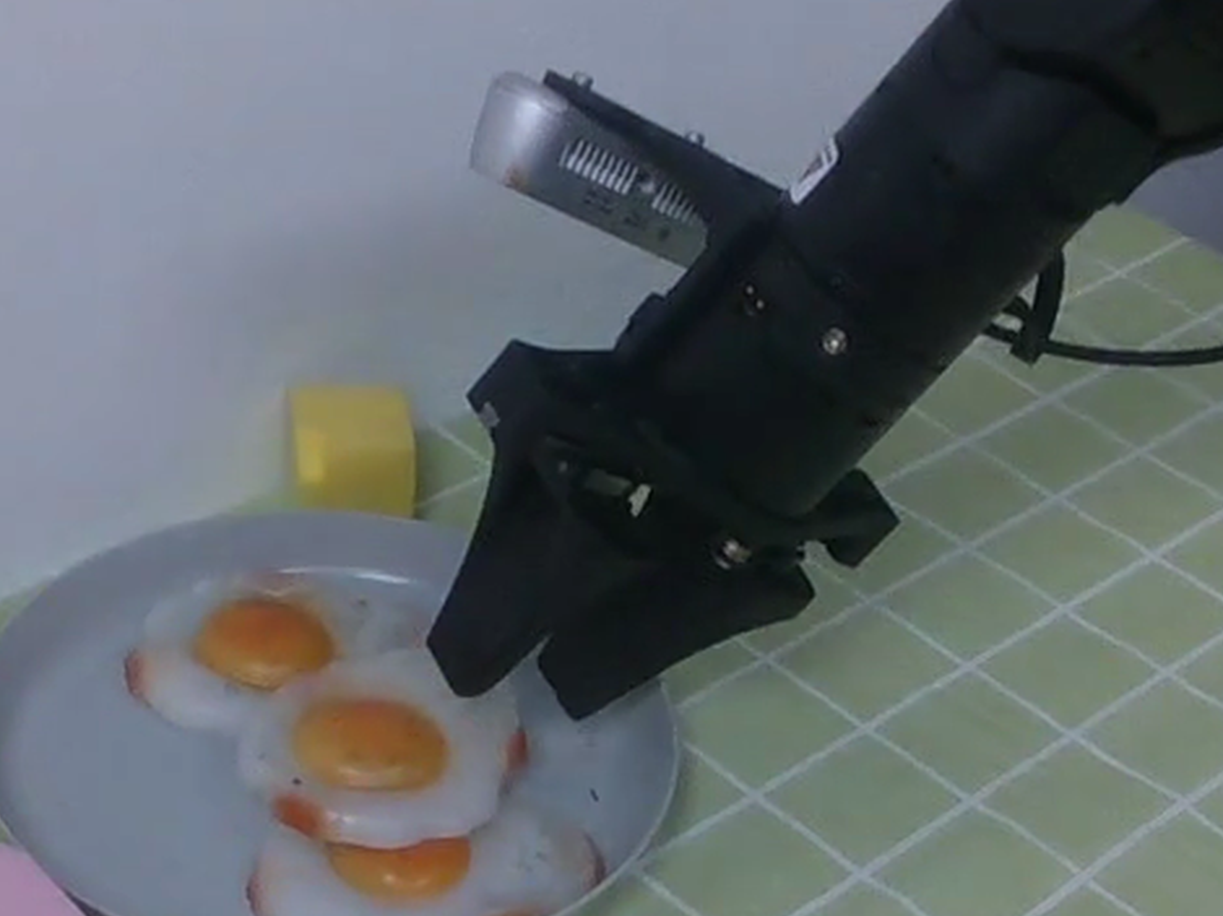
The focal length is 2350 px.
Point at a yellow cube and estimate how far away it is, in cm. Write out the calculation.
Position in the image: (355, 446)
Edges: (287, 451), (417, 451)
Apparent size = 417 - 287 = 130 px
Actual size ~ 4.0 cm
Distance = focal length * actual size / apparent size = 2350 * 4.0 / 130 = 72.3 cm
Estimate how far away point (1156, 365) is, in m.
0.930
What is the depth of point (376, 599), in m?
0.708
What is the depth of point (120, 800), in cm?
64.7
